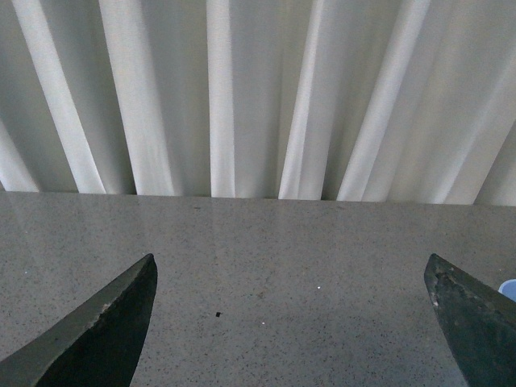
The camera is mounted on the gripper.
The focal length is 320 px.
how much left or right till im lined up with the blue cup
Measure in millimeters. right: 260 millimetres
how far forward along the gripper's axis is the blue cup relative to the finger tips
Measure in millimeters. around 170 millimetres
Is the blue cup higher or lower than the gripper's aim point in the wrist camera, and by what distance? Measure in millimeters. down: 185 millimetres
